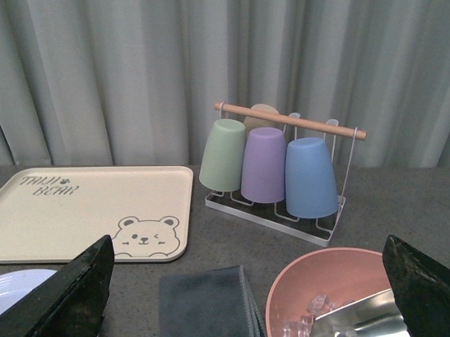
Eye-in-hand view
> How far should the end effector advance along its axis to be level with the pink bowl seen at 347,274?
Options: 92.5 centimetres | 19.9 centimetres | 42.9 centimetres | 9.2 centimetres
19.9 centimetres
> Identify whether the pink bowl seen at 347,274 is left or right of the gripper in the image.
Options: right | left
right
